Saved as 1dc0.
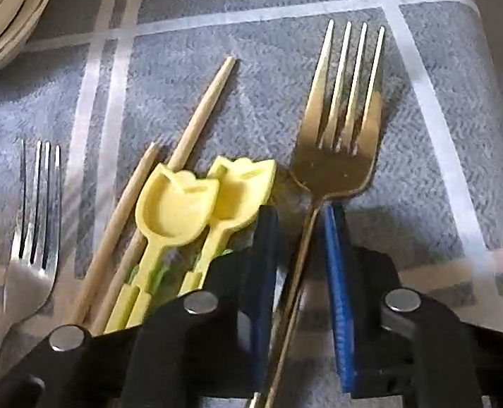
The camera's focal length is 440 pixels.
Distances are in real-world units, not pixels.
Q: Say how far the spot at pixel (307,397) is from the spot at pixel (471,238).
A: 2.6 inches.
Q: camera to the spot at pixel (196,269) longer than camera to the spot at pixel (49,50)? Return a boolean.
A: False
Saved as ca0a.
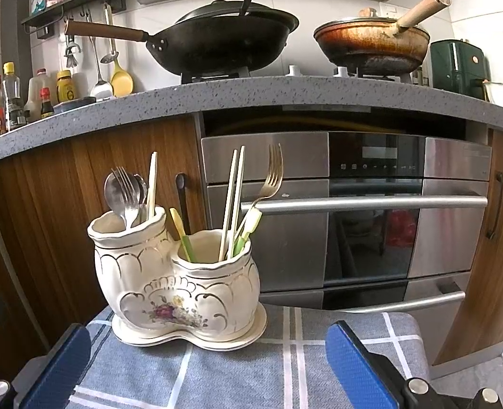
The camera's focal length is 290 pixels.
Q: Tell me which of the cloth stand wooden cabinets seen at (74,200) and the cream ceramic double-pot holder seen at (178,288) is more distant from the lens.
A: The cloth stand wooden cabinets.
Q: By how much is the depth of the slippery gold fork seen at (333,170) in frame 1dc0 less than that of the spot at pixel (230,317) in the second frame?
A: 5.1 inches.
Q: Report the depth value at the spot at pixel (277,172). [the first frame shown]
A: 5.5 inches.
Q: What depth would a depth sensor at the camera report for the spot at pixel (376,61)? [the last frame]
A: 23.8 inches.
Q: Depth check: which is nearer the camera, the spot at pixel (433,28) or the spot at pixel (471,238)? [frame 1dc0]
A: The spot at pixel (471,238).
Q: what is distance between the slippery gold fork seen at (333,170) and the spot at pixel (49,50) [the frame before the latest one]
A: 5.8 inches.
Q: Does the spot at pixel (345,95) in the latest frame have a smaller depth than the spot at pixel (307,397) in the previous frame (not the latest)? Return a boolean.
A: False
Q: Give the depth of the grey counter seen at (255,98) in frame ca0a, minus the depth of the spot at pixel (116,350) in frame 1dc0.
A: 12.4 inches.
